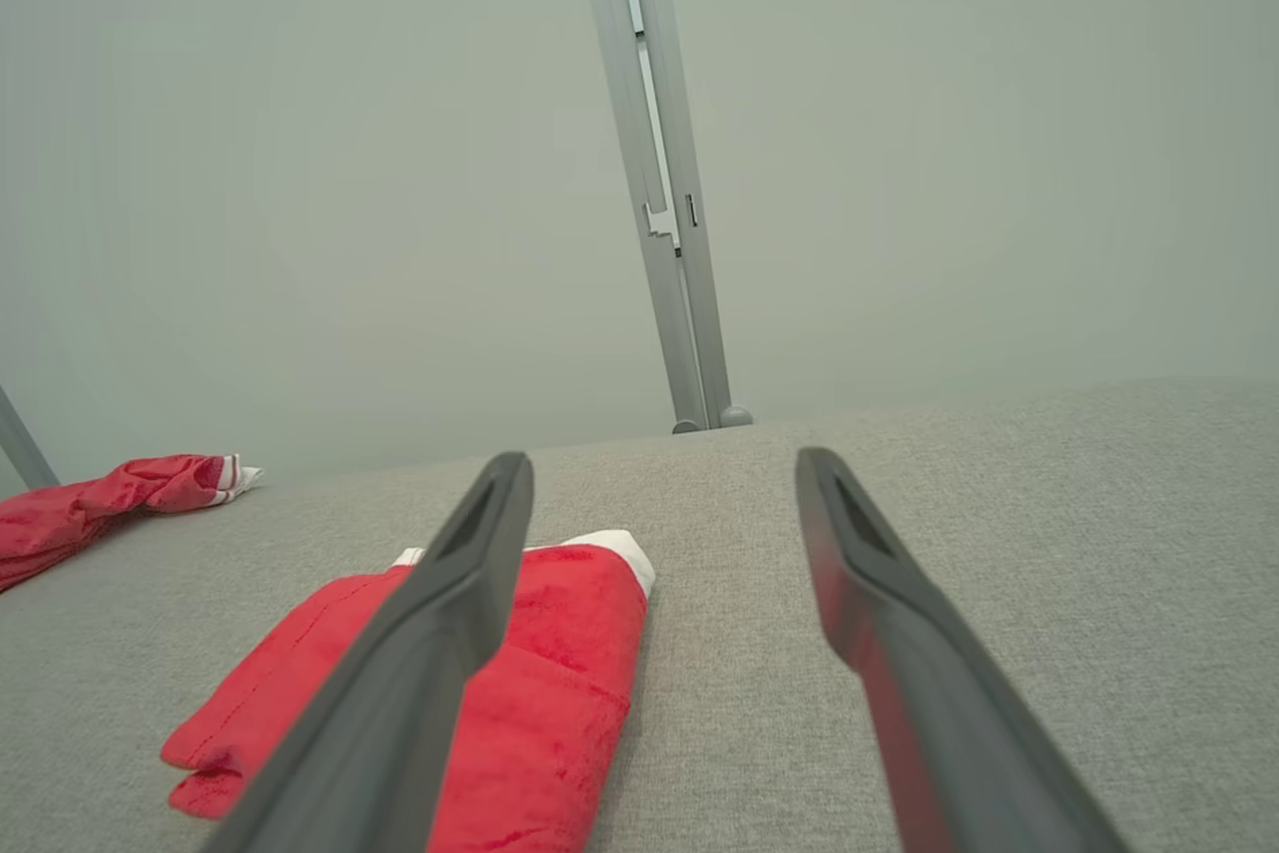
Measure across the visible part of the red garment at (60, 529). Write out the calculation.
True size ≈ 5.9 cm
Edges: (43, 488), (72, 555)
Apparent size = √((72 − 43)² + (555 − 488)²) = 73 px
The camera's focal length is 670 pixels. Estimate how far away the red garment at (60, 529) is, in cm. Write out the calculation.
Distance = focal length × true size / apparent size = 670 × 5.9 / 73 = 54.2 cm
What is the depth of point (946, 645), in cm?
7.4
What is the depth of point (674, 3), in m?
0.648
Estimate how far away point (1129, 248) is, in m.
0.678
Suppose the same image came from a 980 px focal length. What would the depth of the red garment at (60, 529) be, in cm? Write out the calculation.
Distance = focal length × true size / apparent size = 980 × 5.9 / 73 = 79.2 cm
